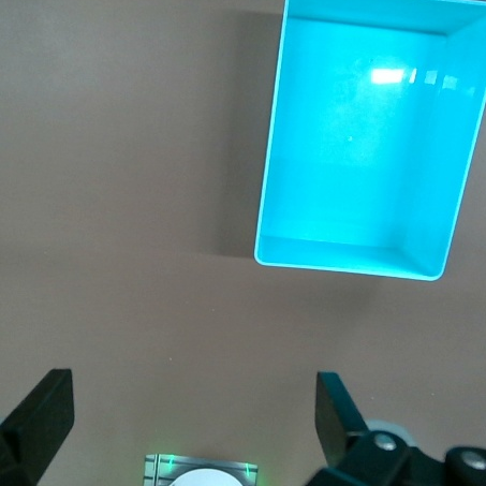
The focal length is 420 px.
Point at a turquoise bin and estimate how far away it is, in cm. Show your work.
Pixel: (384, 75)
Edges: (271, 120), (474, 145)
Span in pixels = sqrt((474 - 271)^2 + (145 - 120)^2) = 205 px
Real span ≈ 24.9 cm
Depth = focal length * real span / span in pixels = 420 * 24.9 / 205 = 51.0 cm
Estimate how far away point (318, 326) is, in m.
0.649
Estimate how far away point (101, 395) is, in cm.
68.3
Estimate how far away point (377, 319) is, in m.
0.645
